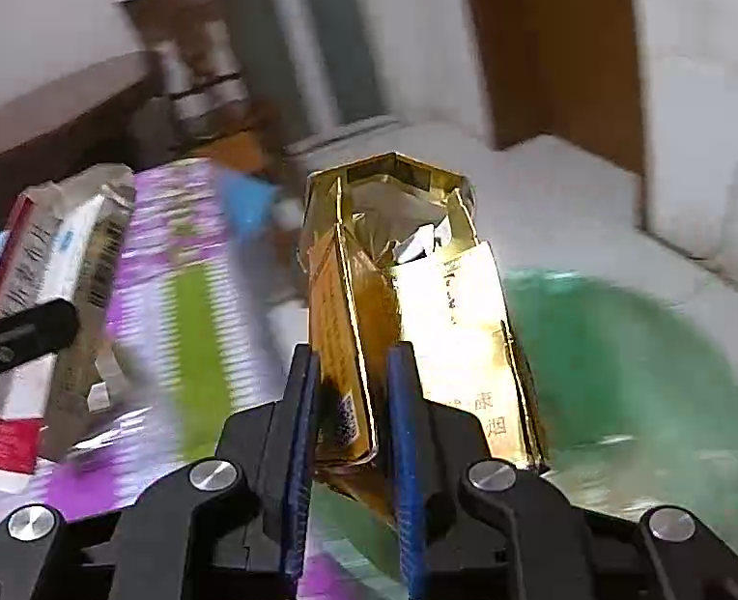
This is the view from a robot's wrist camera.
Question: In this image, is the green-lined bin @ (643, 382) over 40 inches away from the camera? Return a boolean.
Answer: false

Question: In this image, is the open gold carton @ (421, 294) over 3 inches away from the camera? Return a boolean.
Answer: true

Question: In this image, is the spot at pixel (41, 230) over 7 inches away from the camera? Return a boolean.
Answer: true

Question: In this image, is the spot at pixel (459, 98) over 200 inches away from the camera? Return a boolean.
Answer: false

